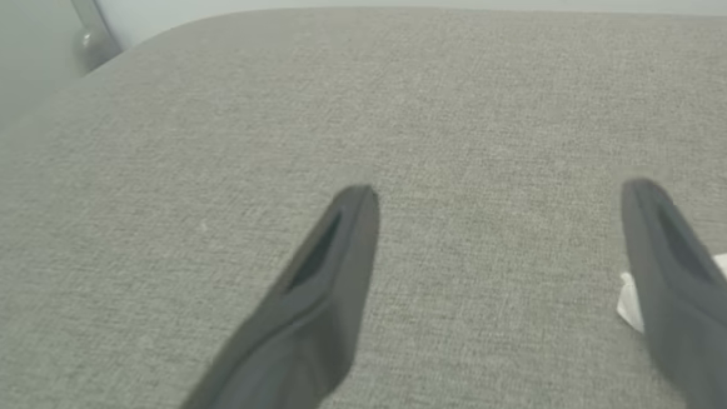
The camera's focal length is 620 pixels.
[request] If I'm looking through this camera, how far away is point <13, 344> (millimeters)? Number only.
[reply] 250
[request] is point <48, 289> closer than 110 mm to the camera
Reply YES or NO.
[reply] NO
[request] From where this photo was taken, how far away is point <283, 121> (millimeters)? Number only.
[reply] 331
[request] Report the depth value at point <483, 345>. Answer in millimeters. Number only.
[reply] 196
